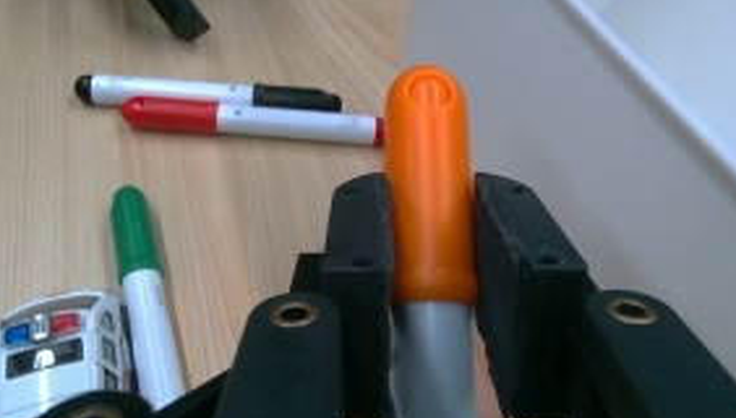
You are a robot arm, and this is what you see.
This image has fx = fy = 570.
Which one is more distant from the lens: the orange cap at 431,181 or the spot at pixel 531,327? the orange cap at 431,181
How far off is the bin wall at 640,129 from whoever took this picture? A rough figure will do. around 5 in
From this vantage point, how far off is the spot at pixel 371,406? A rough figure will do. around 3 in
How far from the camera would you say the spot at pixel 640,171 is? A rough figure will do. around 5 in
